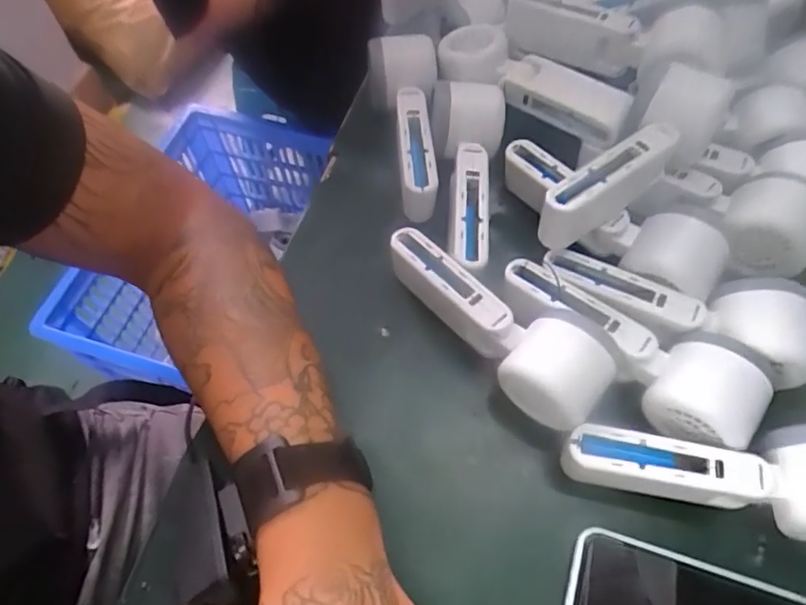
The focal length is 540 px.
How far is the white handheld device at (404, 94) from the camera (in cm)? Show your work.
Endpoints: (408, 35), (412, 222)
True size ≈ 14.7 cm
Size in pixels = √((412 − 408)² + (222 − 35)²) = 187 px
Distance = focal length × true size ÷ size in pixels = 540 × 14.7 ÷ 187 = 42.4 cm
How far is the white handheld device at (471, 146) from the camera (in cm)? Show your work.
Endpoints: (477, 83), (463, 266)
True size ≈ 13.7 cm
Size in pixels = √((477 − 463)² + (266 − 83)²) = 184 px
Distance = focal length × true size ÷ size in pixels = 540 × 13.7 ÷ 184 = 40.2 cm
